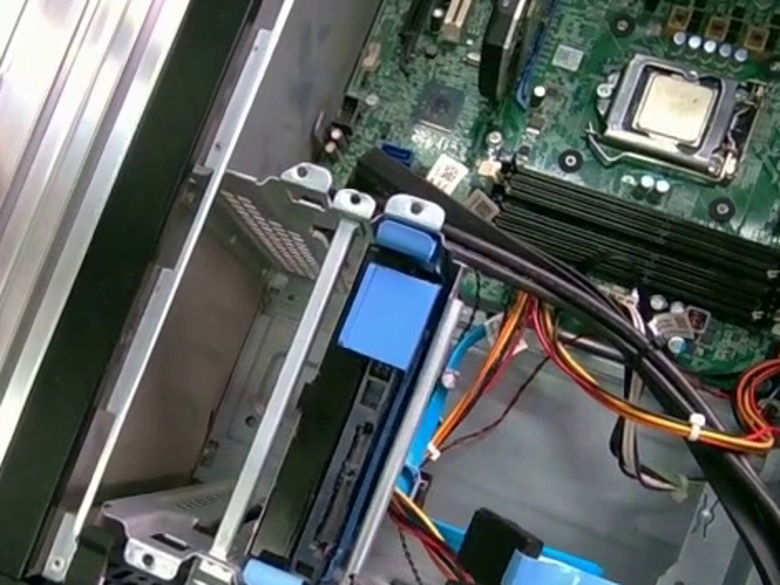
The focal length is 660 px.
(1) With x growing to the right, is centre_x minus the square chip socket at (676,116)'s x greater than zero?
Solution: no
(2) To centre the square chip socket by trimming the frame, which side should I trim, left or right?
Solution: left
